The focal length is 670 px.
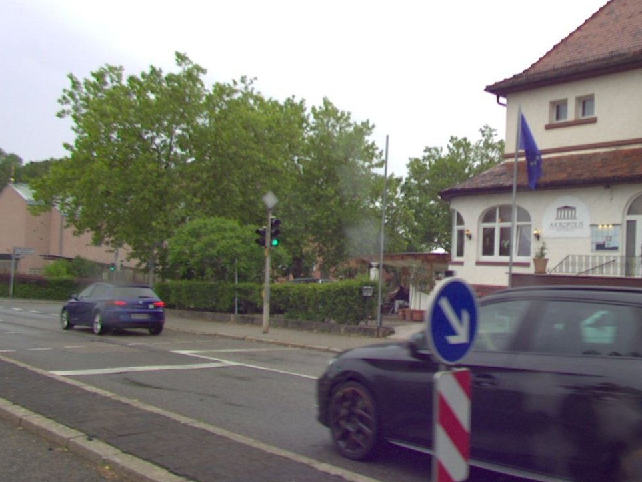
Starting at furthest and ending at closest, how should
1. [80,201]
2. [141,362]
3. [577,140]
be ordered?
[80,201] > [577,140] > [141,362]

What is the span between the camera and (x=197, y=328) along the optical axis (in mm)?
24129

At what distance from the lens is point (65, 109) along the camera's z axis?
32.0 meters

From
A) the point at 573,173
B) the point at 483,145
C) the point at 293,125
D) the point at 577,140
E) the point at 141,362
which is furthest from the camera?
the point at 483,145

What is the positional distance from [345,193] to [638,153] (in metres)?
20.0

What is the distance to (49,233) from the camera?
269 ft

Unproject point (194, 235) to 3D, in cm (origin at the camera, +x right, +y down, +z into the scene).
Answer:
(-448, -17, 2507)

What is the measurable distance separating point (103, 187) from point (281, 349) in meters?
14.7

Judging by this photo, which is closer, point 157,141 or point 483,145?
point 157,141

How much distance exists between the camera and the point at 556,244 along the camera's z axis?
19.3 metres

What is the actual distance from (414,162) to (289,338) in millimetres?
40778

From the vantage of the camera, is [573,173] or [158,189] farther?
[158,189]

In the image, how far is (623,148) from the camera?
19741 mm

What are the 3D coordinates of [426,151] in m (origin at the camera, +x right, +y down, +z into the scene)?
(9.29, -7.61, 57.88)

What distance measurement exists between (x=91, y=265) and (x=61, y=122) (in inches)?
2066

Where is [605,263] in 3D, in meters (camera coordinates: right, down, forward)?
(8.09, 0.61, 17.98)

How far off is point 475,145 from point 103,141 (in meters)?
35.5

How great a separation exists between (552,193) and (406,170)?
3847 cm

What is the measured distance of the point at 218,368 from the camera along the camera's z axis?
12293 millimetres

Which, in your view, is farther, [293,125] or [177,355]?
[293,125]

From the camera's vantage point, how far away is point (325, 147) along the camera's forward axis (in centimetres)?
3733

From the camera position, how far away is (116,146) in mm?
29125

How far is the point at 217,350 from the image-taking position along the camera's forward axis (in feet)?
53.8
